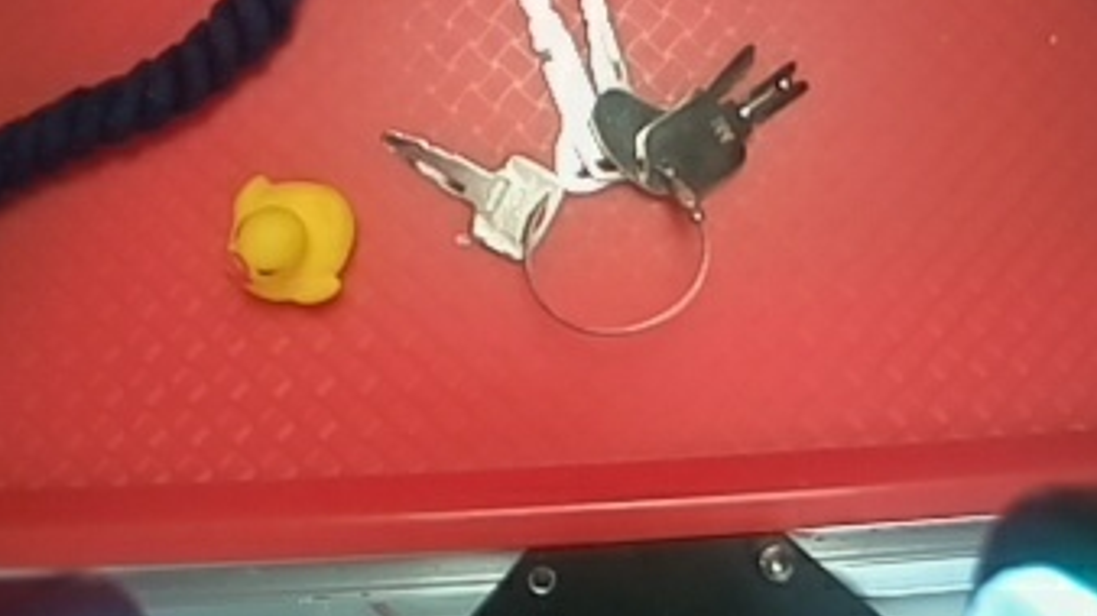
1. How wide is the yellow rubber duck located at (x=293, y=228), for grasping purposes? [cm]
Approx. 2.9 cm.
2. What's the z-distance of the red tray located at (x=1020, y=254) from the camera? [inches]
Approx. 11.1 in.
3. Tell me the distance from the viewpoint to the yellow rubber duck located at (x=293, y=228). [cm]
Approx. 26.0 cm.
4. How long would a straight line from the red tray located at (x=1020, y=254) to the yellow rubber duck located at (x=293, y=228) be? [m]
Approx. 0.188 m.
